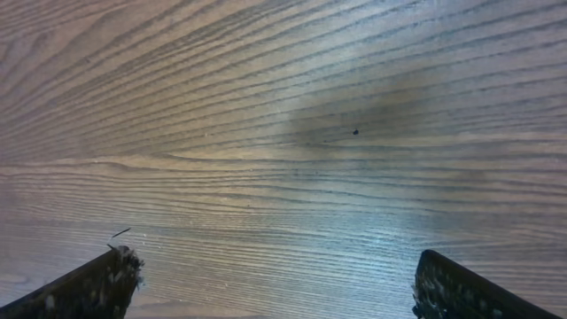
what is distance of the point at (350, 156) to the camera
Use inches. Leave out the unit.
8
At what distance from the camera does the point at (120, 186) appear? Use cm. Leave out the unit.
28
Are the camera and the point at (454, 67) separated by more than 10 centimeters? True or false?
true
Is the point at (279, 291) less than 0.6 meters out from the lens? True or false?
true
